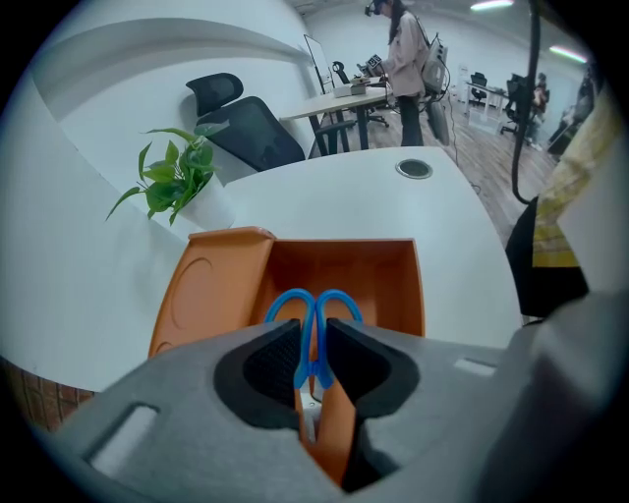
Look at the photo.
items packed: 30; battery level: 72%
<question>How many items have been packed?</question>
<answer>30 items have been packed.</answer>
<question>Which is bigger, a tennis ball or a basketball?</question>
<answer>A basketball is bigger than a tennis ball.</answer>
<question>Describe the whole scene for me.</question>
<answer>A gripper is holding blue-handled scissors over an orange box on a white table, with a green potted plant nearby. Behind the table there is a dark office chair and a person in a light pink top standing at another desk. More chairs and people can be seen farther back in the room.</answer>
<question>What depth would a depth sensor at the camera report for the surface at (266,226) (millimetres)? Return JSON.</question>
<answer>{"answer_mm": 247}</answer>
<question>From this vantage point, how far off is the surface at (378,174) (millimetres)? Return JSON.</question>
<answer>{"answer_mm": 226}</answer>
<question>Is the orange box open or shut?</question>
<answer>The orange box is open.</answer>
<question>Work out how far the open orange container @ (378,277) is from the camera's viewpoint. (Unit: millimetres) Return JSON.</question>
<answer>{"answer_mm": 145}</answer>
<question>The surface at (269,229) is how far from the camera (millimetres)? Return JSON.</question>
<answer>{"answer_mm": 241}</answer>
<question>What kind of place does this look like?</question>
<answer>An office or workroom.</answer>
